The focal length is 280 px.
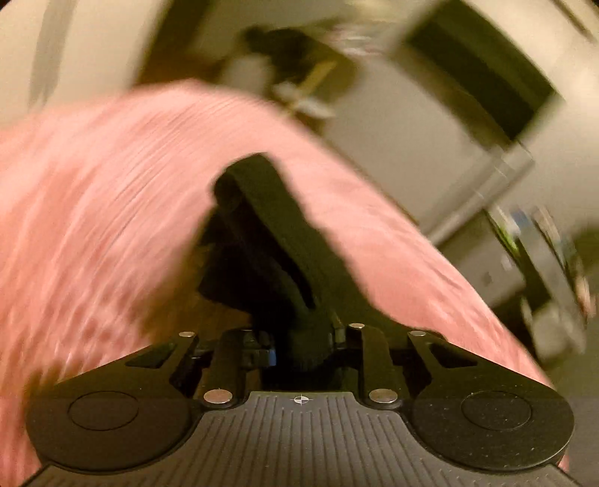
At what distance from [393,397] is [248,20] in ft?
7.738

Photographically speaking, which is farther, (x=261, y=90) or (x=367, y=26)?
(x=261, y=90)

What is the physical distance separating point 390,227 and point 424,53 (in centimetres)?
145.7

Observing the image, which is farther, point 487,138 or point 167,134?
point 487,138

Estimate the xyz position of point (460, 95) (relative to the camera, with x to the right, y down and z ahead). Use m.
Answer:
(1.014, -0.942, 1.356)

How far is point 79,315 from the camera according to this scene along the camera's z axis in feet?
0.493

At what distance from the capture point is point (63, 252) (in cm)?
16.4

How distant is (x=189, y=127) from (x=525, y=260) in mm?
1783

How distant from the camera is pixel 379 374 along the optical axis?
0.220ft

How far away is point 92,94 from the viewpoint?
0.858m

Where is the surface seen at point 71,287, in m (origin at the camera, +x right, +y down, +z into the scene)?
(-0.170, 0.031, 0.156)

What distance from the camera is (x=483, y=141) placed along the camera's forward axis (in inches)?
56.08

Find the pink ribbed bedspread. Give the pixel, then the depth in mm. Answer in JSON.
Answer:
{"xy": [93, 195], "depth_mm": 209}

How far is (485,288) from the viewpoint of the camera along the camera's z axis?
4.570ft

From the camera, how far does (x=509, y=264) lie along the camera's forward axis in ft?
4.151

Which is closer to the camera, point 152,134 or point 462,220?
point 152,134

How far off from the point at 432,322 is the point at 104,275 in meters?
0.442

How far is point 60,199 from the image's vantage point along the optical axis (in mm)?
184
